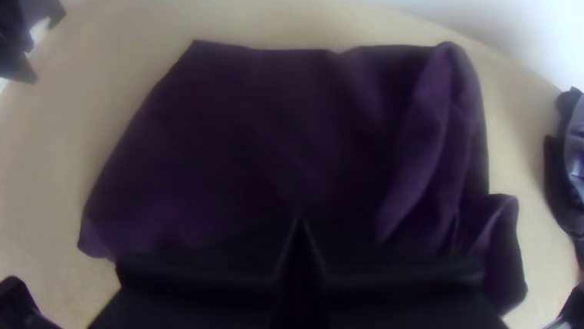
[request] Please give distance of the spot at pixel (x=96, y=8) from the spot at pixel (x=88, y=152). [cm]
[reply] About 42.8 centimeters.
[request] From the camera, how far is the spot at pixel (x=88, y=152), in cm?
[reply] About 21.0 centimeters.
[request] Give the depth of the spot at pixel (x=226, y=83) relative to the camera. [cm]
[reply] About 17.4 centimeters.
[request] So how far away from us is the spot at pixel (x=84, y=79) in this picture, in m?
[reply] About 0.263 meters.
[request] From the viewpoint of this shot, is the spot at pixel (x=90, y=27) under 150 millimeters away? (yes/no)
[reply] No.
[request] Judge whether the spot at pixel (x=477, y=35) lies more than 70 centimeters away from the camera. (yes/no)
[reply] No.
